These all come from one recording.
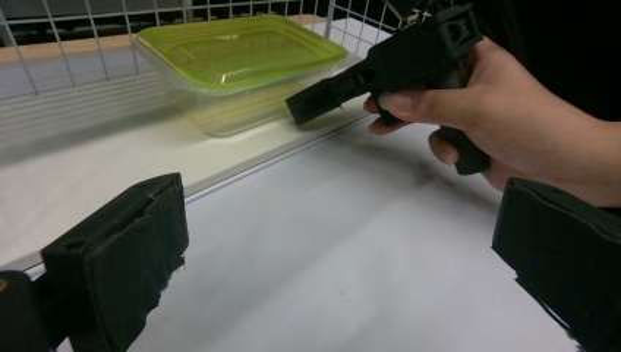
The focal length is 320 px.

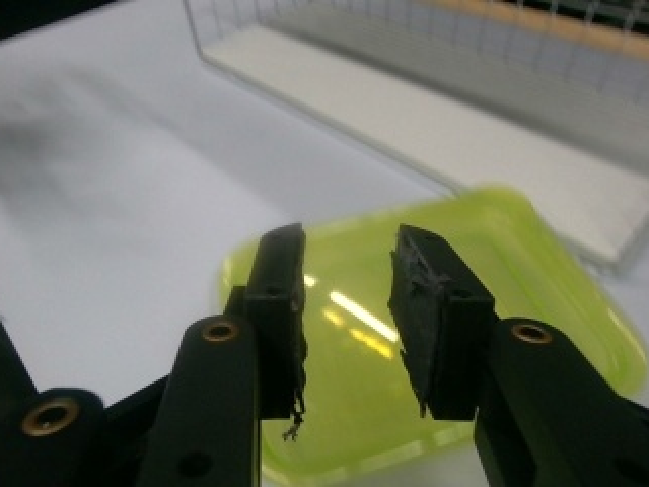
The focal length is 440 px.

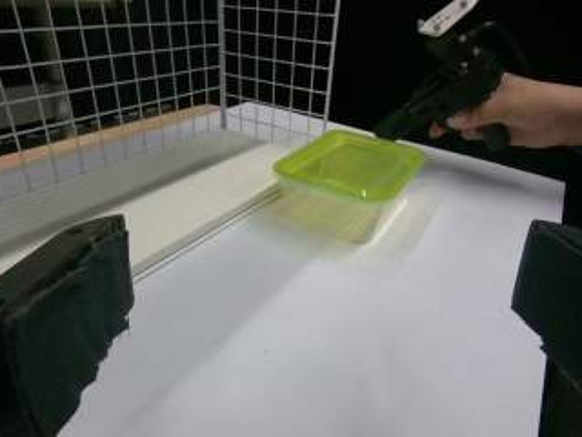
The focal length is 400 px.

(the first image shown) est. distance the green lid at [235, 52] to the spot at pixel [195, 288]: 23.5 centimetres
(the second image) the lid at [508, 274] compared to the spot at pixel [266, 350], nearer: the spot at pixel [266, 350]
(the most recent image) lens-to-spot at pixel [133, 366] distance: 21.7 centimetres
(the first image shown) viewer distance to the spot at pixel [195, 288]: 16.6 centimetres
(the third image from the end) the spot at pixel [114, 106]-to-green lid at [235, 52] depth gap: 6.3 centimetres
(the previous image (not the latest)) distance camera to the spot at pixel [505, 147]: 30.3 centimetres
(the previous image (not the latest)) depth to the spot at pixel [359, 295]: 24.2 centimetres
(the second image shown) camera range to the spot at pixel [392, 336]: 22.6 centimetres
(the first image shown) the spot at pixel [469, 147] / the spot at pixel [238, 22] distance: 23.9 centimetres
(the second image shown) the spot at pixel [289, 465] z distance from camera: 18.9 centimetres
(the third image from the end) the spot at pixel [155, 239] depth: 7.4 centimetres
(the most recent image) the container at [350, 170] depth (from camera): 40.7 centimetres
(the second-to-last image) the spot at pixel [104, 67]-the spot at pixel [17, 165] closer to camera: the spot at pixel [17, 165]
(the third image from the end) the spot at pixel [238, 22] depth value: 30.8 centimetres
